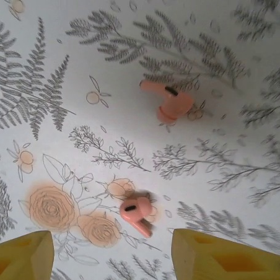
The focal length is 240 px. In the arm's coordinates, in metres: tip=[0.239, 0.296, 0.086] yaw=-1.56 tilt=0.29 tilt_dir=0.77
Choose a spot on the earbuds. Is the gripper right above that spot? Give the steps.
Earbuds: pixel (135, 212)
Where the gripper would land: (132, 175)
Offset right in the image ≈ 0.004 m
Offset up in the image ≈ -0.022 m
Image right, in the arm's axes = (cos(yaw), sin(yaw)) = (cos(-1.56), sin(-1.56)) = (0.011, -1.000)
Image up, in the arm's axes = (-sin(yaw), cos(yaw)) = (1.000, 0.011)
Move = offset right × image right + offset up × image up = 0.004 × (0.011, -1.000) + (-0.022) × (1.000, 0.011) = (-0.022, -0.004) m
Goal = tip + move = (0.239, 0.296) + (-0.022, -0.004) = (0.217, 0.292) m
Length of the move = √((-0.022)² + (-0.004)²) = 0.022 m
Lined up (within 0.02 m)? 0.022 ≥ 0.02, so no
